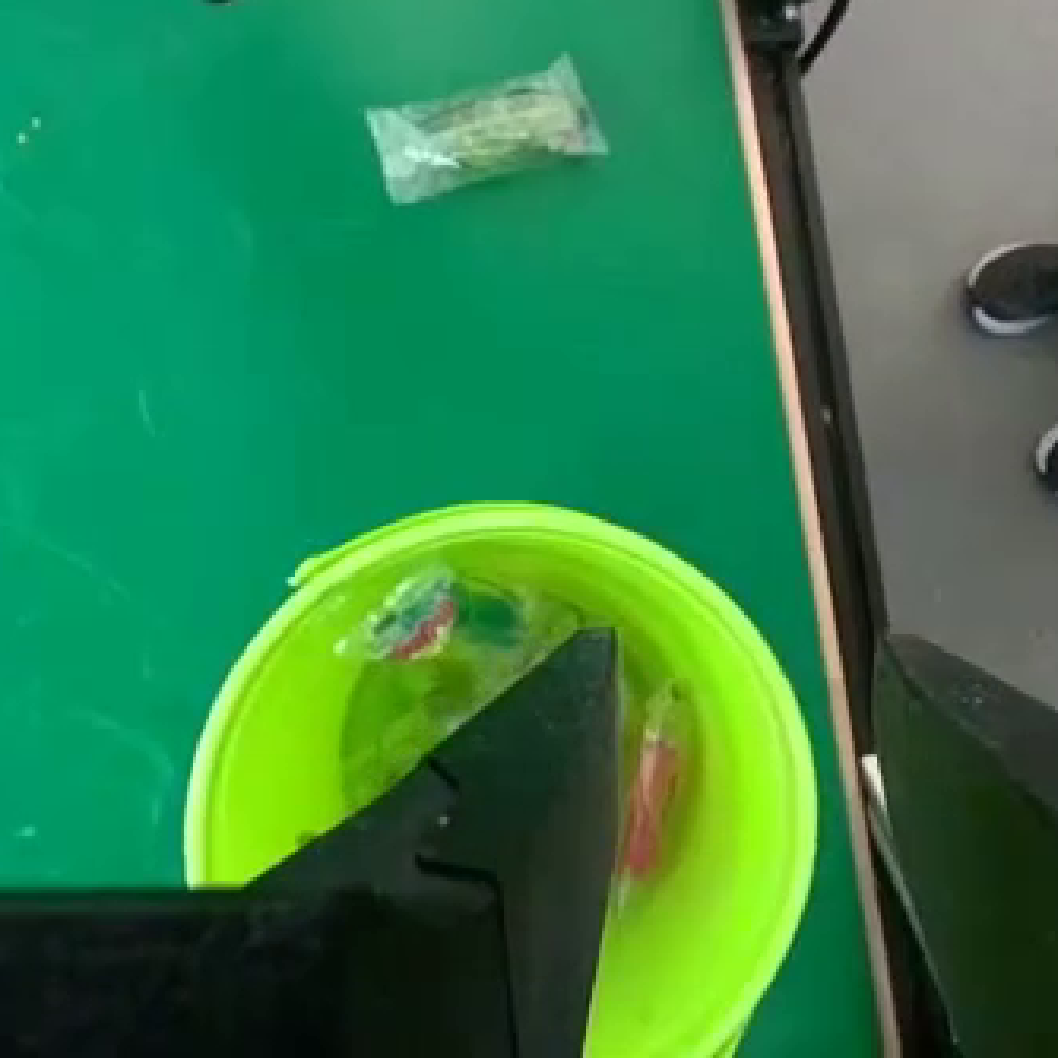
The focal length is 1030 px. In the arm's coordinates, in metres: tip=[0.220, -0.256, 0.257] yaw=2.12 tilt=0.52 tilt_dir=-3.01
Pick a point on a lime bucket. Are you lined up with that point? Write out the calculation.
Lime bucket: at (254, 758)
Going straight down, the gripper lands at: (525, 640)
Error right in the image: about -0.074 m
Error up in the image: about -0.027 m
Image right, in the arm's axes = (cos(yaw), sin(yaw)) = (cos(2.12), sin(2.12)) = (-0.522, 0.853)
Image up, in the arm's axes = (-sin(yaw), cos(yaw)) = (-0.853, -0.522)
Move = error right * image right + error up * image up = -0.074 * (-0.522, 0.853) + (-0.027) * (-0.853, -0.522) = (0.062, -0.049) m
Goal = tip + move = (0.220, -0.256) + (0.062, -0.049) = (0.282, -0.305) m
Distance to move = sqrt(0.062^2 + (-0.049)^2) = 0.079 m
Lined up (within 0.02 m)? 0.079 >= 0.02, so no
